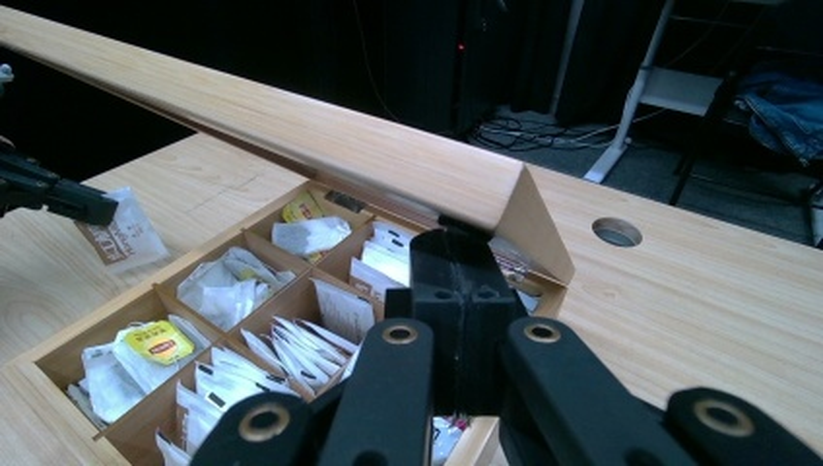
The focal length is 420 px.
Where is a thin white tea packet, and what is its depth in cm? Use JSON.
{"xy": [127, 241], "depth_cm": 34.7}
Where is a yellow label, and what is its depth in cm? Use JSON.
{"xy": [158, 342], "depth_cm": 24.6}
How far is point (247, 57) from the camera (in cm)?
129.0
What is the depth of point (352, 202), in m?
0.343
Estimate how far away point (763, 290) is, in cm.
37.7
